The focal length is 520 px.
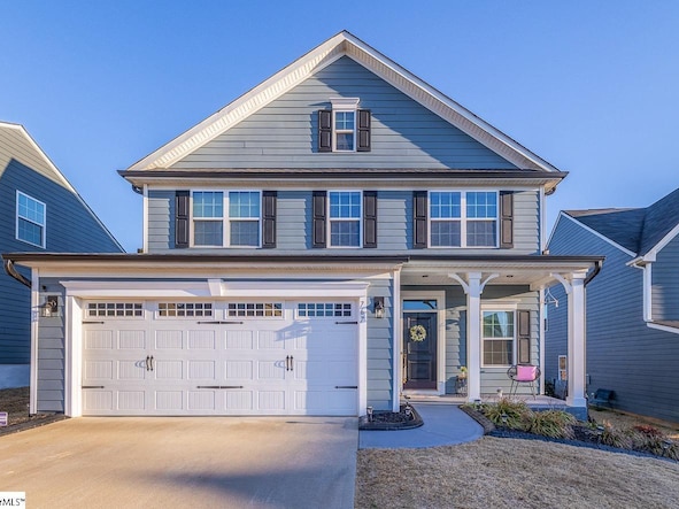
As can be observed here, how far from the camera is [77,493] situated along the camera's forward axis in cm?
531

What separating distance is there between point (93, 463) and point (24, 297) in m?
11.4

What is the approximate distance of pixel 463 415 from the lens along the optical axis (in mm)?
9388

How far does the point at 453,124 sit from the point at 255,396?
7568 millimetres

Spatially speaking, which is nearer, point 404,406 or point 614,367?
point 404,406

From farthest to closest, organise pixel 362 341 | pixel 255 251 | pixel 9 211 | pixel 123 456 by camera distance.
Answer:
pixel 9 211
pixel 255 251
pixel 362 341
pixel 123 456

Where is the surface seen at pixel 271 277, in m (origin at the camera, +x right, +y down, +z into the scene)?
(-1.26, 0.43, 9.63)

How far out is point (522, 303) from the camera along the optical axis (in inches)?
483

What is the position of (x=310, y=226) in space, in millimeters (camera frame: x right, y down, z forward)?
(-655, -630, 11813)

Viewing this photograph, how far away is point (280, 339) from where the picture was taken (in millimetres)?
9579

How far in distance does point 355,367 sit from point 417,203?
424 cm

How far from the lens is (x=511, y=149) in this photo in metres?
11.9

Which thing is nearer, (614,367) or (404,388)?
(404,388)

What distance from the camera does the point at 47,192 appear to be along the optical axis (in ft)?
54.7

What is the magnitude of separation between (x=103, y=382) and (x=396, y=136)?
8.12m

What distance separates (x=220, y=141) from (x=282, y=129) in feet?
4.87

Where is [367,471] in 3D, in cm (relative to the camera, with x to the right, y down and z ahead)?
(32, 249, 595)

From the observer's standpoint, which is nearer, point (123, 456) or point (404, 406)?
point (123, 456)

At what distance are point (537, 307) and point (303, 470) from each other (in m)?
8.19

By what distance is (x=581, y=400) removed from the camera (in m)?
10.2

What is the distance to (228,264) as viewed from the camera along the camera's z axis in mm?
9510

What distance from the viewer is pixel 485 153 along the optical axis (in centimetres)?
1211

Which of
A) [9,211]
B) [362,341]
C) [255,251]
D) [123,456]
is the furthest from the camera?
[9,211]
